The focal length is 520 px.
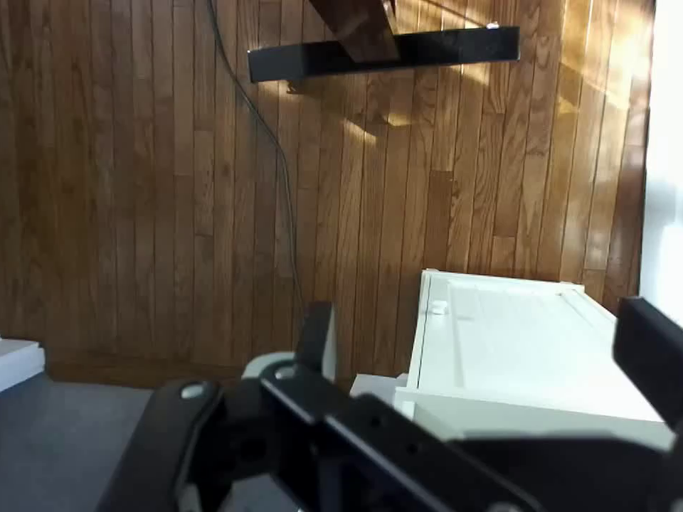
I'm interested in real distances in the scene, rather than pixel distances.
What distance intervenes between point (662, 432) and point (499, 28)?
3.203 feet

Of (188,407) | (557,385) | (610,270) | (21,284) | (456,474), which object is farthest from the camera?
(21,284)

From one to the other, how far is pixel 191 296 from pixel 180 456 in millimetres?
1532

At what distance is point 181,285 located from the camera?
156.7cm

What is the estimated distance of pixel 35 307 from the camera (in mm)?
1672

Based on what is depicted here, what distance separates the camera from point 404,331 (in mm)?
1461

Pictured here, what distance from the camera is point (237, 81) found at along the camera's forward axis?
144.6 cm

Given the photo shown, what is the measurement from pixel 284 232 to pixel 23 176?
812mm

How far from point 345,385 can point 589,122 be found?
3.187 ft

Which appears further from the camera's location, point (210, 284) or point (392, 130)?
point (210, 284)

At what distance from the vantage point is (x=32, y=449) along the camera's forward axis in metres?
1.734

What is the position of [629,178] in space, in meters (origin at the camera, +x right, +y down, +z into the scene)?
(0.740, -0.200, 1.297)

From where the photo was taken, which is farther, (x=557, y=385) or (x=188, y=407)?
(x=557, y=385)

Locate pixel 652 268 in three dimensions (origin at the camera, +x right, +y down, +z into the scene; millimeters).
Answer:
(754, 30, 1220)

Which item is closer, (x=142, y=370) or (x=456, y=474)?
(x=456, y=474)

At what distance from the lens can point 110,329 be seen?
163.3 cm

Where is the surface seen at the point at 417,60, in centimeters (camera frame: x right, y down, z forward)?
(18.0, -46.3, 123.1)

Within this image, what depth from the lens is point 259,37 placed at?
56.00 inches

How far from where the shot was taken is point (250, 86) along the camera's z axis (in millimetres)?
1441

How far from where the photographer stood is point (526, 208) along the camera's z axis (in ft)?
4.433

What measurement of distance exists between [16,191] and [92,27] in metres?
0.538

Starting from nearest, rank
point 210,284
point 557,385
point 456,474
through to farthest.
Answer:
point 456,474 → point 557,385 → point 210,284

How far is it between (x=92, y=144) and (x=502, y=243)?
119.9cm
